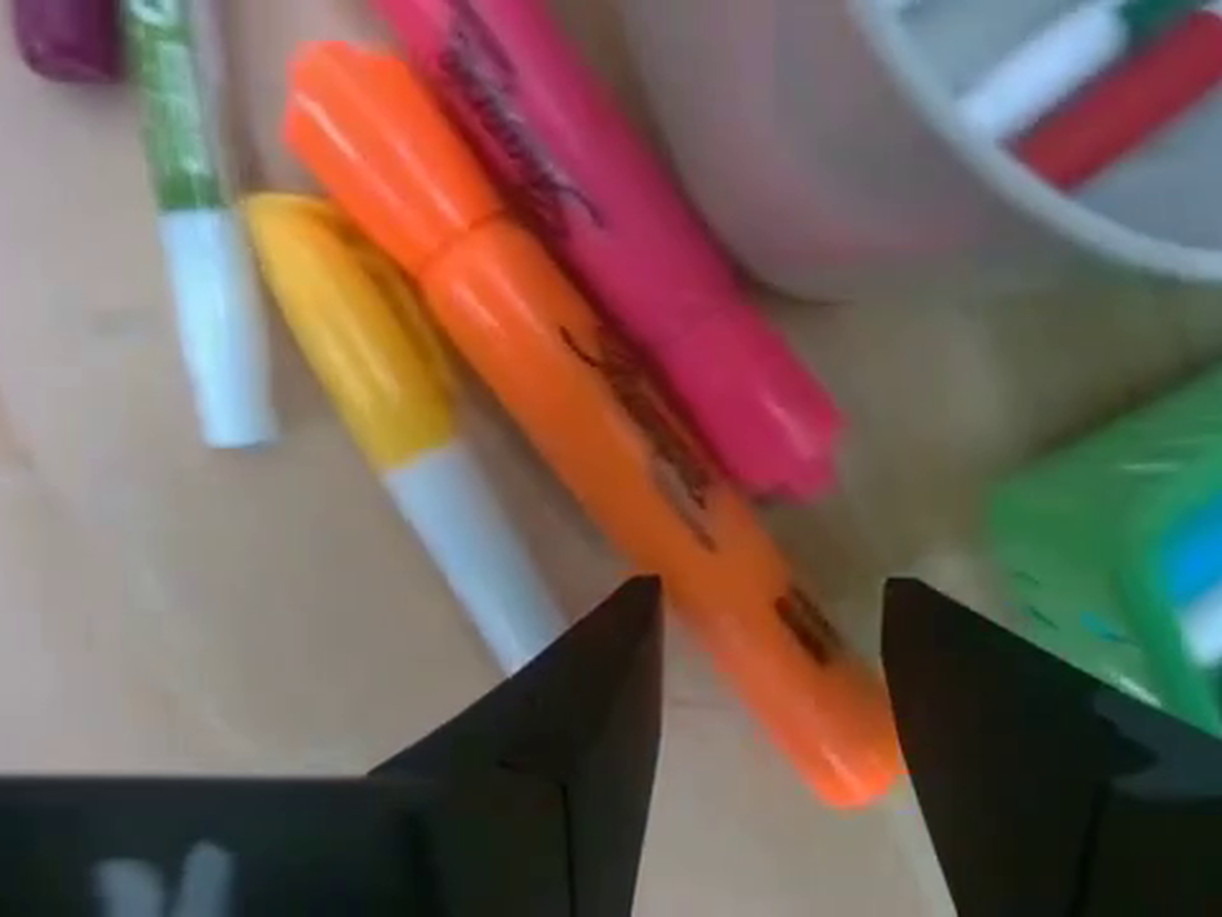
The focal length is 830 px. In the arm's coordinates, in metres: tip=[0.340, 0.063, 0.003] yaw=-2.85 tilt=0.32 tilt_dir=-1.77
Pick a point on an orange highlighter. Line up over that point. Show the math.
Orange highlighter: at (617, 406)
Going straight down, the gripper lands at: (771, 600)
Gap right in the image ≈ -0.020 m
Gap up in the image ≈ 0.026 m
Image right, in the arm's axes = (cos(yaw), sin(yaw)) = (cos(-2.85), sin(-2.85)) = (-0.958, -0.287)
Image up, in the arm's axes = (-sin(yaw), cos(yaw)) = (0.287, -0.958)
Move = gap right × image right + gap up × image up = -0.020 × (-0.958, -0.287) + 0.026 × (0.287, -0.958) = (0.027, -0.019) m
Goal = tip + move = (0.340, 0.063) + (0.027, -0.019) = (0.367, 0.044) m
Distance to move = √(0.027² + (-0.019)²) = 0.033 m
Lined up to begin with (within 0.02 m)? 0.033 ≥ 0.02, so no
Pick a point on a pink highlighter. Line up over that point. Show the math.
Pink highlighter: at (617, 243)
Going straight down, the gripper lands at: (771, 600)
Gap right in the image ≈ -0.020 m
Gap up in the image ≈ 0.047 m
Image right, in the arm's axes = (cos(yaw), sin(yaw)) = (cos(-2.85), sin(-2.85)) = (-0.958, -0.287)
Image up, in the arm's axes = (-sin(yaw), cos(yaw)) = (0.287, -0.958)
Move = gap right × image right + gap up × image up = -0.020 × (-0.958, -0.287) + 0.047 × (0.287, -0.958) = (0.033, -0.039) m
Goal = tip + move = (0.340, 0.063) + (0.033, -0.039) = (0.373, 0.024) m
Distance to move = √(0.033² + (-0.039)²) = 0.051 m
Lined up to begin with (within 0.02 m)? 0.051 ≥ 0.02, so no
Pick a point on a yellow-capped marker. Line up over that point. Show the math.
Yellow-capped marker: at (398, 419)
Going straight down, the gripper lands at: (771, 600)
Gap right in the image ≈ -0.048 m
Gap up in the image ≈ 0.025 m
Image right, in the arm's axes = (cos(yaw), sin(yaw)) = (cos(-2.85), sin(-2.85)) = (-0.958, -0.287)
Image up, in the arm's axes = (-sin(yaw), cos(yaw)) = (0.287, -0.958)
Move = gap right × image right + gap up × image up = -0.048 × (-0.958, -0.287) + 0.025 × (0.287, -0.958) = (0.053, -0.010) m
Goal = tip + move = (0.340, 0.063) + (0.053, -0.010) = (0.393, 0.053) m
Distance to move = √(0.053² + (-0.010)²) = 0.054 m
Lined up to begin with (within 0.02 m)? 0.054 ≥ 0.02, so no
